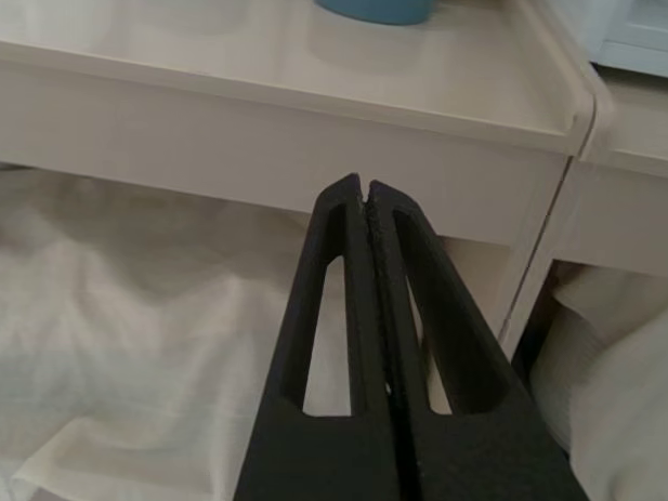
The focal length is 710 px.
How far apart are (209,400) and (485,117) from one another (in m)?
0.450

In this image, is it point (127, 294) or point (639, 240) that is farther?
point (127, 294)

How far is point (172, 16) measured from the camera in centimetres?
59.5

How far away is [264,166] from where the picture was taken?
1.796ft

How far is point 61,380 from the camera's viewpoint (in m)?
0.812

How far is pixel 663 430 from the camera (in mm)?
805

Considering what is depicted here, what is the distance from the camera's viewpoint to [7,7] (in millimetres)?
553

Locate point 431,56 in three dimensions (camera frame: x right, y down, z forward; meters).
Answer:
(0.083, -0.168, 0.610)

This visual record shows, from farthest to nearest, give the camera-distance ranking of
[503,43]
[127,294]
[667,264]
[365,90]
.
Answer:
1. [127,294]
2. [503,43]
3. [667,264]
4. [365,90]

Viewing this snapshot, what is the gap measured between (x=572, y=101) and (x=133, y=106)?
1.054 ft

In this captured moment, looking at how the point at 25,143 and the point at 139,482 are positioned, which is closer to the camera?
the point at 25,143

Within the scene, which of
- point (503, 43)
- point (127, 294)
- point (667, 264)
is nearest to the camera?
point (667, 264)

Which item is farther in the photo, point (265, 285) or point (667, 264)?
point (265, 285)

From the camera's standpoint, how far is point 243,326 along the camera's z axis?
76.9cm

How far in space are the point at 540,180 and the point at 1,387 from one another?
64.6 cm

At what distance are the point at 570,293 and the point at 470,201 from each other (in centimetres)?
31.9

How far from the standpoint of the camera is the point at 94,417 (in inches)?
32.24

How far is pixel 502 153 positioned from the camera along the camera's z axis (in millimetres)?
529

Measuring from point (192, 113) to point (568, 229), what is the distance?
307 mm

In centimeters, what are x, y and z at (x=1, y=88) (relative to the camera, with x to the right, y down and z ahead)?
(-25.1, -12.3, 52.0)

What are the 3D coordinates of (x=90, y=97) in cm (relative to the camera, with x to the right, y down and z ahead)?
(-18.3, -11.5, 52.1)

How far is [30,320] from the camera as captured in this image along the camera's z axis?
30.98 inches

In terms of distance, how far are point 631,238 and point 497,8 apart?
0.336m
